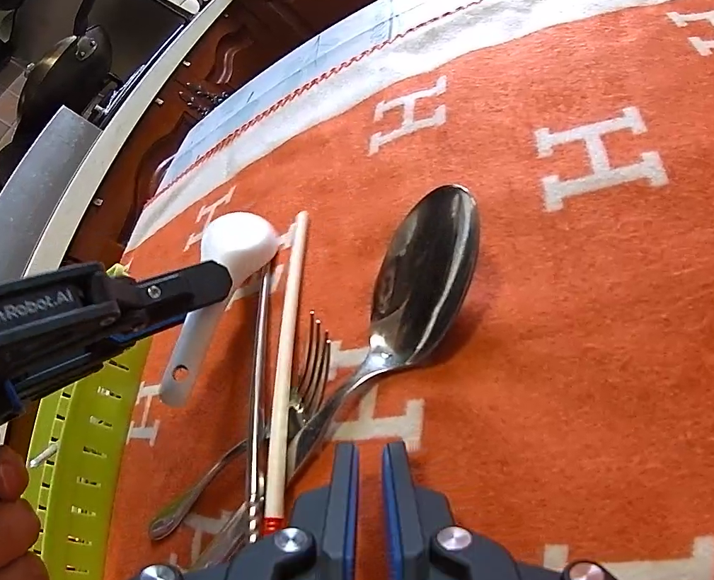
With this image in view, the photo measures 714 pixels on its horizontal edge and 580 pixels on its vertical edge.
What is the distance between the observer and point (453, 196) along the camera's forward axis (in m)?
0.132

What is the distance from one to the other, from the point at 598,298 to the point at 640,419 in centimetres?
3.8

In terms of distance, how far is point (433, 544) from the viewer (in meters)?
0.072

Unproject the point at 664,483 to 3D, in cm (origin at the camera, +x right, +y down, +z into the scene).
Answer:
(7.5, 4.4, 7.7)

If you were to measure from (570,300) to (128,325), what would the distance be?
0.145 metres

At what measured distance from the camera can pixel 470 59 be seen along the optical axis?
211 mm

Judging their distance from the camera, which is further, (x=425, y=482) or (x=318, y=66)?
(x=318, y=66)

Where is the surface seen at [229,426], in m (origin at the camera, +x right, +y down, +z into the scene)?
(-0.059, 0.062, 0.186)

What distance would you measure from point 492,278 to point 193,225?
0.871 feet

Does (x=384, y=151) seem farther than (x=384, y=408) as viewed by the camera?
Yes

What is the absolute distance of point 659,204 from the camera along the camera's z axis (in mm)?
111

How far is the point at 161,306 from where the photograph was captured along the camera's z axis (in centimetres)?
15.0

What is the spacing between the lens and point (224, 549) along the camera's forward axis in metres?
0.147

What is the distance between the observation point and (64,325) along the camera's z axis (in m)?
0.096

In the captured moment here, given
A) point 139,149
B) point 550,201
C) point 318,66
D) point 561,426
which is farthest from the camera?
point 139,149

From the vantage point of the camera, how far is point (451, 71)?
21.4 centimetres

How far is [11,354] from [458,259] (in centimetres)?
12.9

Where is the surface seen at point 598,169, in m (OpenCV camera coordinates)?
(0.084, -0.045, 0.131)

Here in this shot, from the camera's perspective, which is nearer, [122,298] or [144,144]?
[122,298]

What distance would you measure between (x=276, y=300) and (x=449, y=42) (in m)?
0.188

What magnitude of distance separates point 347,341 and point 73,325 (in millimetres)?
99

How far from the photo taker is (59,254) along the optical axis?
44.5 cm

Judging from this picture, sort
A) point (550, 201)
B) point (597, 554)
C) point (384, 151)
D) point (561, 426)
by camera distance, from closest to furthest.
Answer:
point (597, 554), point (561, 426), point (550, 201), point (384, 151)
